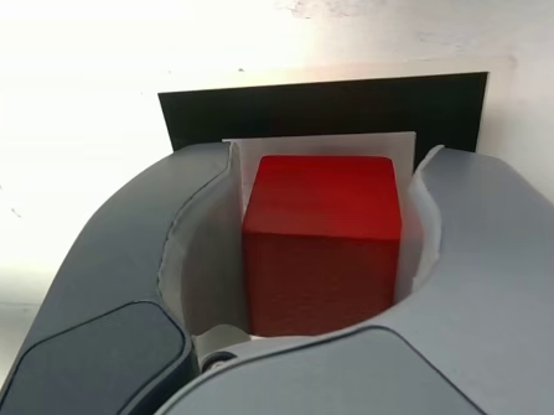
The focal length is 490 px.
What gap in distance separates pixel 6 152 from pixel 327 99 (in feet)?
0.396

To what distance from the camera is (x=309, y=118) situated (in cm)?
15.1

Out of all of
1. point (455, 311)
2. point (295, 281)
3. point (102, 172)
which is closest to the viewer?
point (455, 311)

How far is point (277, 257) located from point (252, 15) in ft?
0.219

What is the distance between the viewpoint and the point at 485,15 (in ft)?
0.416

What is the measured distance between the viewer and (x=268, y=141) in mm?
158

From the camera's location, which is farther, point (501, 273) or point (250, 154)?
point (250, 154)

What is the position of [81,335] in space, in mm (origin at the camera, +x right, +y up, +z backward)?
(-29, -19, -70)

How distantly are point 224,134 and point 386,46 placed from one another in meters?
0.057

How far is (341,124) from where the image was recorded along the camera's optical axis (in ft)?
0.497

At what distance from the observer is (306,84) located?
144mm

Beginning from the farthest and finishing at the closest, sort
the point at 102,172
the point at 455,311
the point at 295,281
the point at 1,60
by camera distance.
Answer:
the point at 102,172, the point at 1,60, the point at 295,281, the point at 455,311

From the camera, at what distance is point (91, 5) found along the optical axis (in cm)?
13.5

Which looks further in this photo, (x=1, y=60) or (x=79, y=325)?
(x=1, y=60)

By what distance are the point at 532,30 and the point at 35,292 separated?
227 mm

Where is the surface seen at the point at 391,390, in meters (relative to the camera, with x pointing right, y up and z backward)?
(0.013, -0.021, -0.058)

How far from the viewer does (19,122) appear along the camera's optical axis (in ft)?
0.538

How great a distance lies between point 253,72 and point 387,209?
0.056 meters

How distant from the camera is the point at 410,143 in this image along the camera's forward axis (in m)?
0.153

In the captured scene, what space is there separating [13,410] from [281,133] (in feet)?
0.371

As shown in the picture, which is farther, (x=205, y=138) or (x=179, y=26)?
(x=205, y=138)

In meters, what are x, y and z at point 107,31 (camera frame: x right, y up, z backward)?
(-0.051, 0.053, -0.139)

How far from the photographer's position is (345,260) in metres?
0.123
